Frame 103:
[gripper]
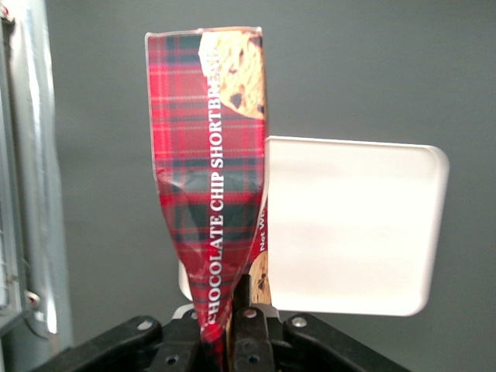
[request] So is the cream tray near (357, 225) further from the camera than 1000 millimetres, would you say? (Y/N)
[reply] N
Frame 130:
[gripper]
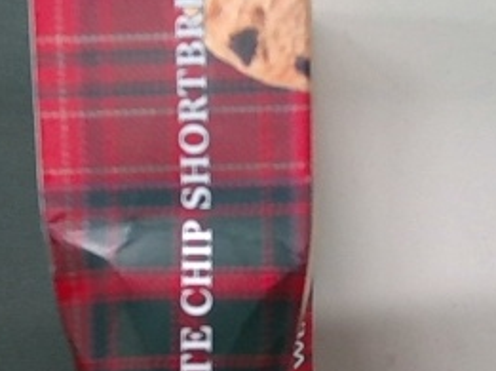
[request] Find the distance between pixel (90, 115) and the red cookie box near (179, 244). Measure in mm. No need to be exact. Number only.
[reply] 19
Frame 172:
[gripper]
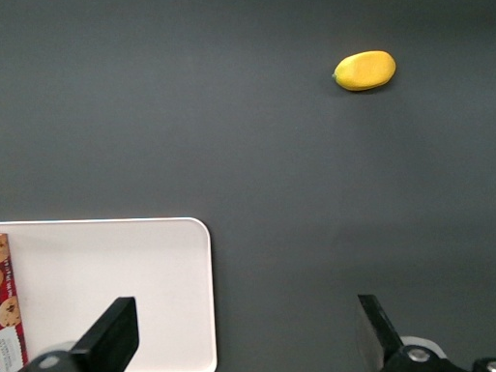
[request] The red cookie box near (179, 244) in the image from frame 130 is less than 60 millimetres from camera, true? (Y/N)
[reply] N
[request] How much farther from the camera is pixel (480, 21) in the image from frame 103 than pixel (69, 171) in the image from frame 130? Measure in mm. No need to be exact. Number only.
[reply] 305
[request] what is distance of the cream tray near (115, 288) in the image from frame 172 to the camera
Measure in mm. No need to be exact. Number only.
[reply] 597
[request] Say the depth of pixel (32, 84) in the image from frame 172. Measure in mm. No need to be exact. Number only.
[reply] 565
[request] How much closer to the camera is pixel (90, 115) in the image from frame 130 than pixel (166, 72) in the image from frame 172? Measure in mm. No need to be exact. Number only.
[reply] 454
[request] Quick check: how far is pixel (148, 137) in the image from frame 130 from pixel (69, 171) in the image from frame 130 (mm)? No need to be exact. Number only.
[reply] 11
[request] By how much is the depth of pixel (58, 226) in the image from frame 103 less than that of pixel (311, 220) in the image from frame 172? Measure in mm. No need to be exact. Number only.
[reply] 97
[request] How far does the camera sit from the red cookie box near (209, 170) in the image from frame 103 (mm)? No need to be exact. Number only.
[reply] 88
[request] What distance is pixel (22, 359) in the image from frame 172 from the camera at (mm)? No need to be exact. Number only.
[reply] 606
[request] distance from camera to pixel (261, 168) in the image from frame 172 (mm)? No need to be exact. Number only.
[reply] 551
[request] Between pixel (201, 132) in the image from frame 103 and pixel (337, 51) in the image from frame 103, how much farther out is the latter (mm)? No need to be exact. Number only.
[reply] 313
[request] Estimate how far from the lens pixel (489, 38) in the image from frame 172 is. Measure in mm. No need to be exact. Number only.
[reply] 501
